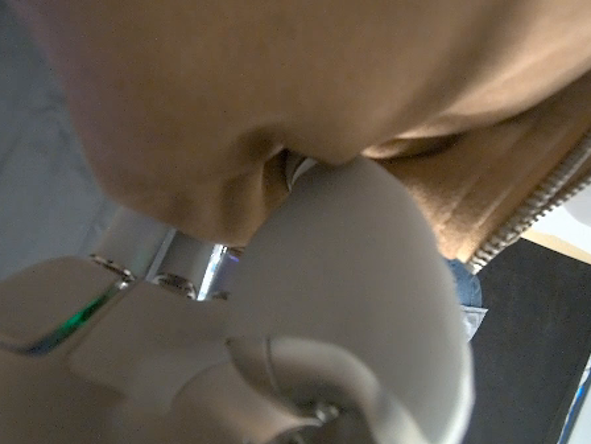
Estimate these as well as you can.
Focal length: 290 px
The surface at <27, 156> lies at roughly 54 cm from the camera.
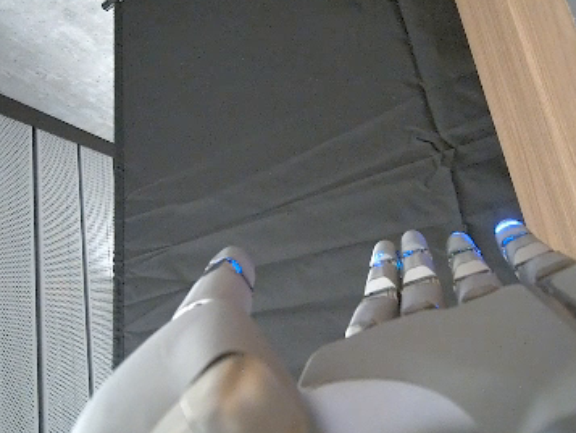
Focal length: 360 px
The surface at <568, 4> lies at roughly 23 cm from the camera.
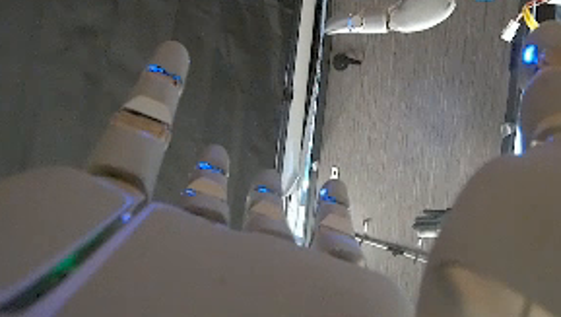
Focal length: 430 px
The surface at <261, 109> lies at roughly 109 cm from the camera.
